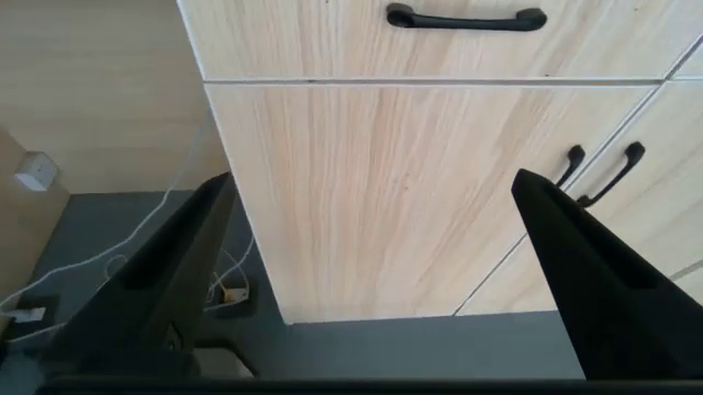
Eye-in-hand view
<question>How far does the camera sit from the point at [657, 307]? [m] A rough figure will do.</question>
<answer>0.07m.</answer>
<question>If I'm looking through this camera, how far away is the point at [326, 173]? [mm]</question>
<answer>479mm.</answer>
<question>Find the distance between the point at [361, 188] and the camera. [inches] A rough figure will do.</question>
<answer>20in.</answer>
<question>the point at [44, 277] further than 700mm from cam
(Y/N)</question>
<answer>Y.</answer>
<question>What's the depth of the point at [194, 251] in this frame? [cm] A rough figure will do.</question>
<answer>9cm.</answer>
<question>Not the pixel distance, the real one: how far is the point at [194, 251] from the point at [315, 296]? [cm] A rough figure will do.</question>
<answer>80cm.</answer>
